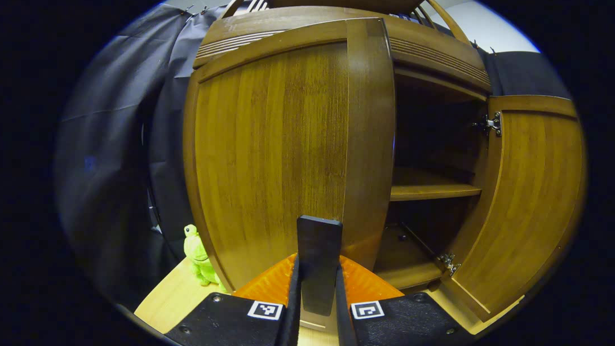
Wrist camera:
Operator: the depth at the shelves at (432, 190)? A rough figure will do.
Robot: about 24 cm
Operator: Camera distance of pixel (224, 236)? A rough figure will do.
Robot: about 22 cm
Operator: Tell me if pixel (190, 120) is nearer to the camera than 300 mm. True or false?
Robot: true
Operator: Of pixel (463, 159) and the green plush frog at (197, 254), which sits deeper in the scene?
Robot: the green plush frog at (197, 254)
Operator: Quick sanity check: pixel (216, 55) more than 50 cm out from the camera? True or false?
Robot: false
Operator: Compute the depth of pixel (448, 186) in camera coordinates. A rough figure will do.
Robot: about 26 cm
